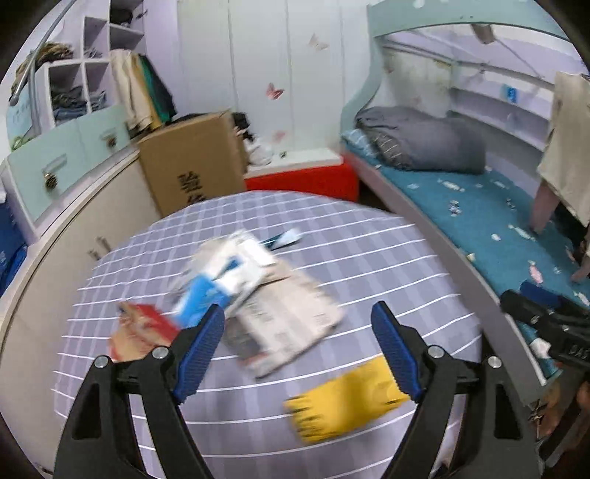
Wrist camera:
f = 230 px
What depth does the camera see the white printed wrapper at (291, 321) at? 0.205 m
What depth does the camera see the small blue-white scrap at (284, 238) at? 0.322 m
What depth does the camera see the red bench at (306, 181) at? 1.459 m
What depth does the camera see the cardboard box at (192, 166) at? 0.911 m
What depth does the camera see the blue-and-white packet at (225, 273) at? 0.216 m
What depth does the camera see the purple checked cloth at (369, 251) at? 0.292 m
